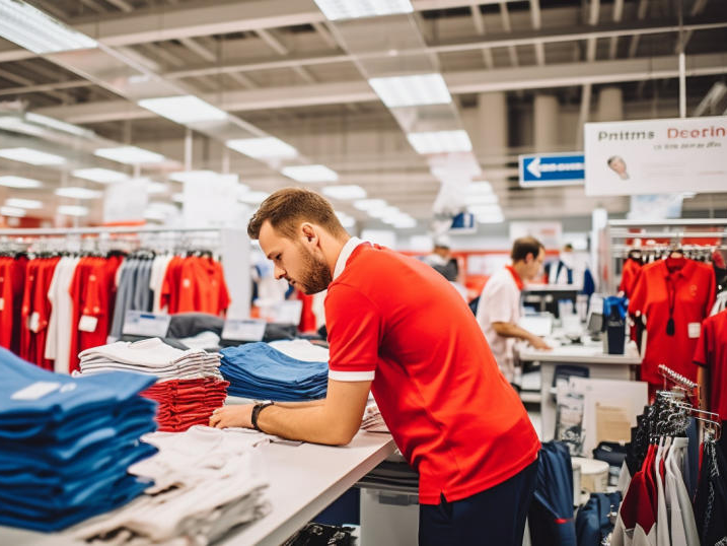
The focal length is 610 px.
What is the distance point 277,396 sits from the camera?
6.52 ft

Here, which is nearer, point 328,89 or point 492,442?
point 492,442

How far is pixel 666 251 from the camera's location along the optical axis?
5.53 m

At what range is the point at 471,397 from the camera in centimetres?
157

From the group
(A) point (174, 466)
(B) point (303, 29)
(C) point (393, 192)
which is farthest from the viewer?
(C) point (393, 192)

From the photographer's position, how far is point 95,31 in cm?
614

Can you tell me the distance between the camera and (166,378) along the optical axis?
178cm

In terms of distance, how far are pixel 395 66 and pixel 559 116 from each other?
5.19 m

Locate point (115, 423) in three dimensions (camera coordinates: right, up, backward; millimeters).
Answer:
(-465, -282, -1106)

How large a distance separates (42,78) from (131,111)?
1549 mm

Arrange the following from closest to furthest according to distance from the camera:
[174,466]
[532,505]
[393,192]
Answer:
[174,466], [532,505], [393,192]

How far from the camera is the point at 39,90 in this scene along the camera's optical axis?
8.36 meters

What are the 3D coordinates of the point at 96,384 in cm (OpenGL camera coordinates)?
(-52, -21, -114)

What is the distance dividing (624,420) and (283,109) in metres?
7.87

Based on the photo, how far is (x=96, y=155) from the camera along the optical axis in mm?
10456

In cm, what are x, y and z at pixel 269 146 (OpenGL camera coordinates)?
(-141, 187, -894)

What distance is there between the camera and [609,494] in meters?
3.08

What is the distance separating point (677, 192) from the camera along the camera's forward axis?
17.2 ft

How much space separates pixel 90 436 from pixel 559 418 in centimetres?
419

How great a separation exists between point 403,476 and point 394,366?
19.1 inches

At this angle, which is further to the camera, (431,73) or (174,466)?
(431,73)

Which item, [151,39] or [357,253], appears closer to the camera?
[357,253]

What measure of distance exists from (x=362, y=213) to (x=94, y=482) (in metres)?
18.7
